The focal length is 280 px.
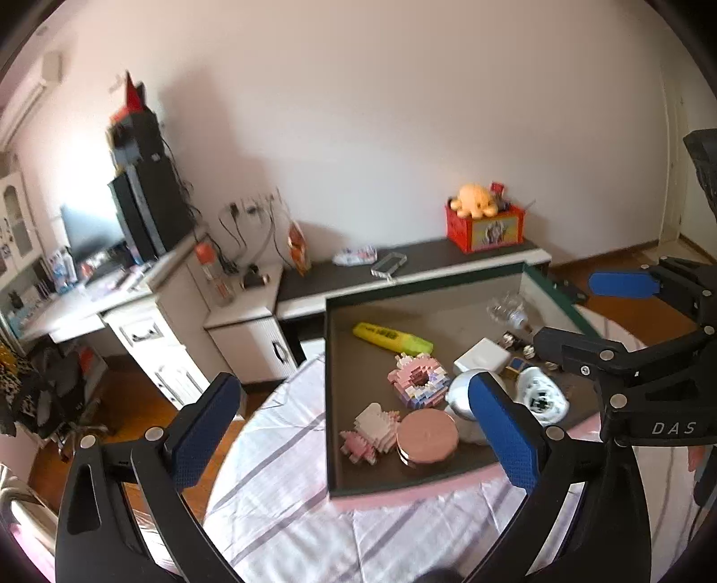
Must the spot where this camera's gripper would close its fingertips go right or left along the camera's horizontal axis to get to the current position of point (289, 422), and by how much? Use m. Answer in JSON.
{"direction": "left", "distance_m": 0.063}

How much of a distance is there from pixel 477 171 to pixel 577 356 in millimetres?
1284

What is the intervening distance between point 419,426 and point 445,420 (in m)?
0.02

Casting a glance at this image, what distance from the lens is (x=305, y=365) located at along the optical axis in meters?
0.33

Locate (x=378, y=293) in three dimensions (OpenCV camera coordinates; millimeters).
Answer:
(33, -2, 336)

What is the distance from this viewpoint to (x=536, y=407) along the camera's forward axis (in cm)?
17.6

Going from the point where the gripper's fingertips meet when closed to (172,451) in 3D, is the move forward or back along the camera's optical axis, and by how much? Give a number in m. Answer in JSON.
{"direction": "back", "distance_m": 0.073}

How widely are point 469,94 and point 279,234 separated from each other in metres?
1.09

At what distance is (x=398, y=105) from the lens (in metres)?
0.94

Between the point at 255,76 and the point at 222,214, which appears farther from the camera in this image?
the point at 222,214

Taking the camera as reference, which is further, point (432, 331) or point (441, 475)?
point (432, 331)

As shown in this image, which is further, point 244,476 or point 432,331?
point 432,331

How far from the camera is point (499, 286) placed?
33.8cm

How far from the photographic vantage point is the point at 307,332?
3.437 feet

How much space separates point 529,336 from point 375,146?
3.303ft

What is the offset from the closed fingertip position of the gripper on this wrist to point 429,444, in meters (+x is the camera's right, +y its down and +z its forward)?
(0.054, 0.068, 0.036)

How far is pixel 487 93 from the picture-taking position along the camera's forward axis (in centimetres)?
90.7

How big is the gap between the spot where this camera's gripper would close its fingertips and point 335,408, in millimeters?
130

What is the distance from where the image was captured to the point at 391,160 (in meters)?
1.06

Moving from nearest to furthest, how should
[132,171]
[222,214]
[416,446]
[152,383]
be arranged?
1. [416,446]
2. [132,171]
3. [222,214]
4. [152,383]

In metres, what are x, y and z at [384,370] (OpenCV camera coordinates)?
(0.036, 0.082, 0.291)

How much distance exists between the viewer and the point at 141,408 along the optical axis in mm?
1146

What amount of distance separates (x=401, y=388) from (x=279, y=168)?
105.4cm

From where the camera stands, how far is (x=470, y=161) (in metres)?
1.08

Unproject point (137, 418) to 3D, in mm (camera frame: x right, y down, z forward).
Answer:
(-1199, 690, 1088)

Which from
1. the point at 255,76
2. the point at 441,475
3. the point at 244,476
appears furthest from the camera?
the point at 255,76

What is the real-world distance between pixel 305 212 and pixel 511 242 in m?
0.93
